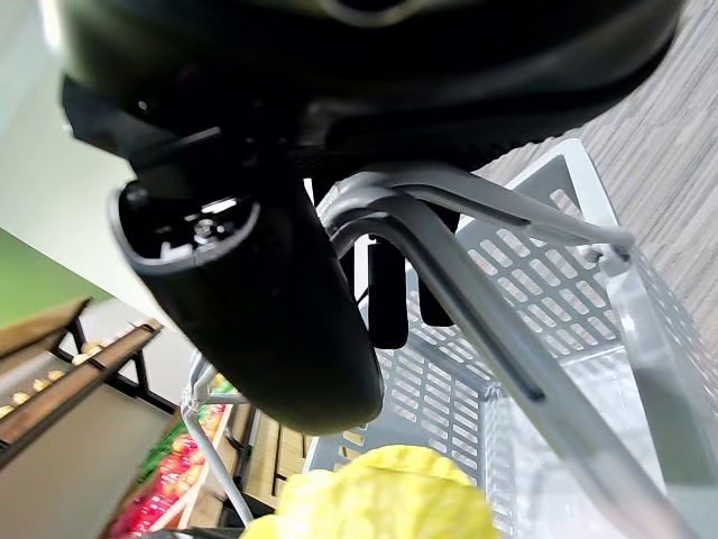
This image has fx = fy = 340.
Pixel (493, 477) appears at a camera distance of 361 millimetres.
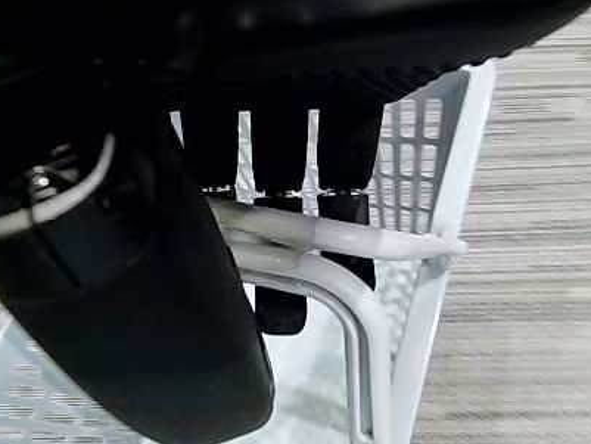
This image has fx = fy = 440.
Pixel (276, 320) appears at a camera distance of 136 millimetres.
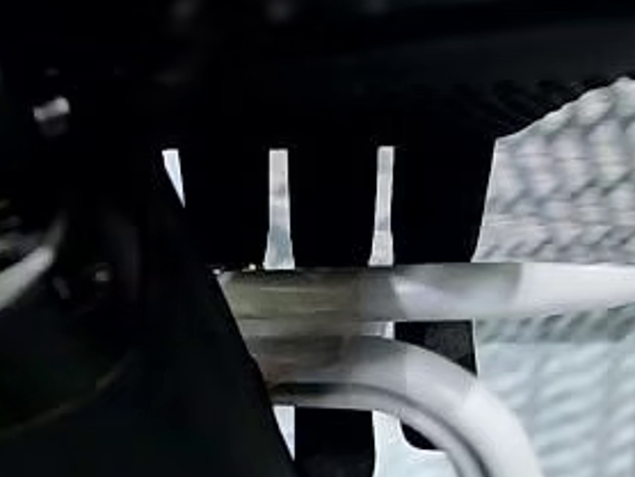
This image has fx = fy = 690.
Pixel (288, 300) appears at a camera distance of 99 millimetres.
